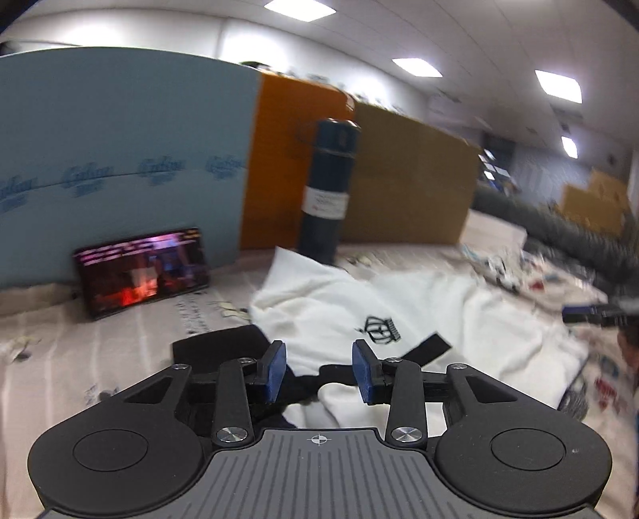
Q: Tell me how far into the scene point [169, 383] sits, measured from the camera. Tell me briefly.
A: The depth of point [169, 383] is 8.5 centimeters.
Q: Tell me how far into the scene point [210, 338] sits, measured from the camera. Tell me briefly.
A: The depth of point [210, 338] is 21.3 centimeters.
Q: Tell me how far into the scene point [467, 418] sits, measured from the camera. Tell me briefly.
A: The depth of point [467, 418] is 6.2 centimeters.
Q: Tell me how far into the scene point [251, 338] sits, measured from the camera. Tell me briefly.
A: The depth of point [251, 338] is 22.3 centimeters.
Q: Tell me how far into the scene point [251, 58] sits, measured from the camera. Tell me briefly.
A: The depth of point [251, 58] is 315.2 centimeters.
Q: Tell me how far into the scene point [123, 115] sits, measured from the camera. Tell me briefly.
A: The depth of point [123, 115] is 21.6 centimeters.
